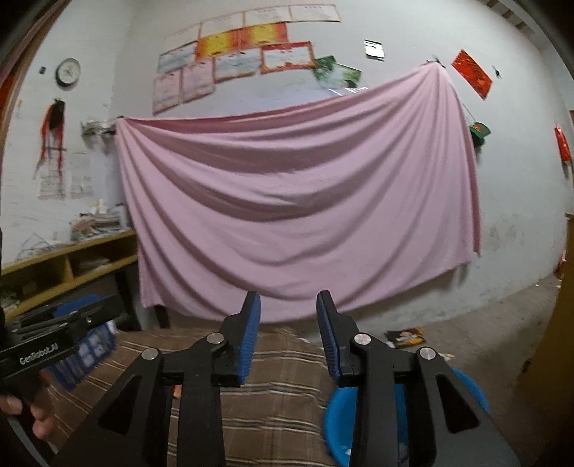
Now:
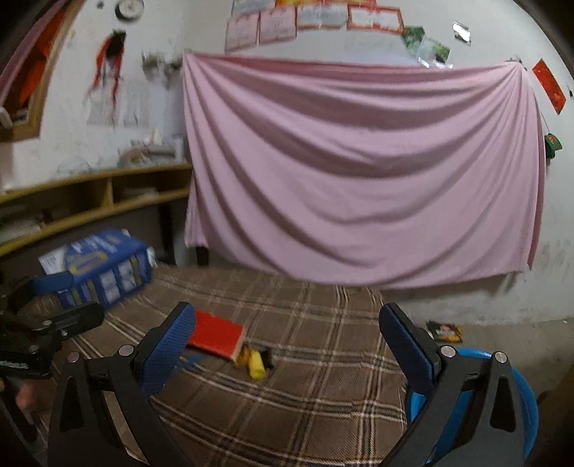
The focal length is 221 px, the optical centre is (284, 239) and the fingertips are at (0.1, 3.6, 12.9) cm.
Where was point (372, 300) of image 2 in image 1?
[280, 340]
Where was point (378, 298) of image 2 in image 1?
[289, 336]
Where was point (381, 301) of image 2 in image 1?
[289, 339]
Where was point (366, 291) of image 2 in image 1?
[278, 333]
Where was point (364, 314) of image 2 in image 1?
[272, 353]
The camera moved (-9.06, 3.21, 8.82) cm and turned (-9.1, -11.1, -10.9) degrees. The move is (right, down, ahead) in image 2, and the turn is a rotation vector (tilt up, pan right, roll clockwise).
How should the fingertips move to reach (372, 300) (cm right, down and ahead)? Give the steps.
Match in image 1: (280, 340)
Lens distortion: too large to triangulate
Estimated depth: about 29.1 cm
Right of the camera: about 12.7 cm
Down from the camera: about 8.8 cm
Offset = (right, down, depth) - fingertips = (12.7, 8.8, 29.1) - (0.1, 3.6, 12.9) = (12.6, 5.2, 16.2) cm
Between the fingers? no
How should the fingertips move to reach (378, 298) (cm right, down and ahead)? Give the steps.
Match in image 1: (289, 336)
Lens distortion: too large to triangulate
Estimated depth: about 29.6 cm
Right of the camera: about 13.9 cm
Down from the camera: about 8.7 cm
Offset = (right, down, depth) - fingertips = (13.9, 8.7, 29.6) - (0.1, 3.6, 12.9) = (13.8, 5.1, 16.7) cm
Between the fingers? no
